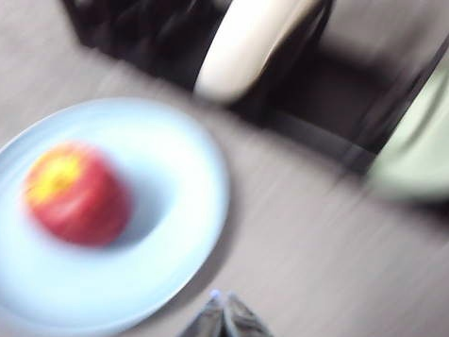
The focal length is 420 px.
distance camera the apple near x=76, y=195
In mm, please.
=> 272 mm.
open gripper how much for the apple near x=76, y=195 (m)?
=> 0.057 m.
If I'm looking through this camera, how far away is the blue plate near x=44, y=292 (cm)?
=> 31.0 cm.
